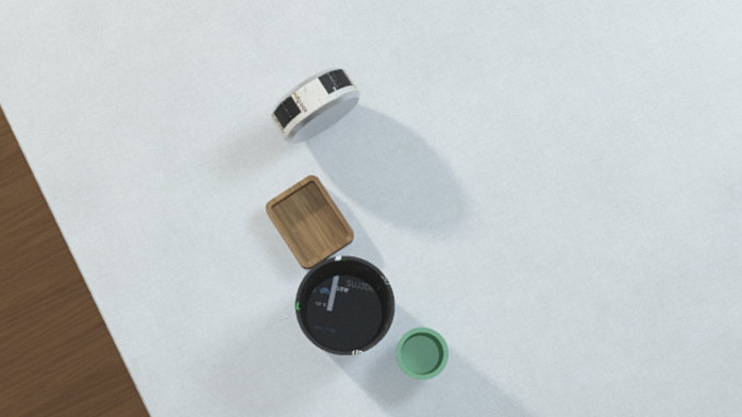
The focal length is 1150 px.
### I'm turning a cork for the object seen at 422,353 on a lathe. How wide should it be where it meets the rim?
4.0 cm.

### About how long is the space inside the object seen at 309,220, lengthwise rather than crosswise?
6.6 cm.

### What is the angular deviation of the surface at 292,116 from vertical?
49 degrees.

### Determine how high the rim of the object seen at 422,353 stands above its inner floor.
2.8 cm.

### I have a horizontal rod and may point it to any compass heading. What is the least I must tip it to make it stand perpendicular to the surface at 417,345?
90 degrees.

